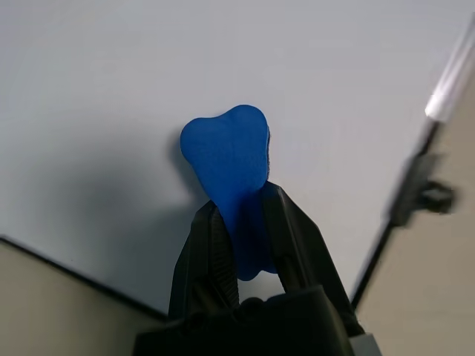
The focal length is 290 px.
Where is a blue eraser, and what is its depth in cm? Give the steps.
Position in the image: (225, 147)
Edge pixels: (218, 116), (264, 270)
Size in pixels = √((264 − 218)² + (270 − 116)²) = 161 px
Real size ≈ 7.1 cm
Distance from the camera = focal length × real size / size in pixels = 290 × 7.1 / 161 = 12.8 cm
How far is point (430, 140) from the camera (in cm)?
15.0
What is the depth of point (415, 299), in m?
0.158
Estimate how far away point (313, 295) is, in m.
0.063
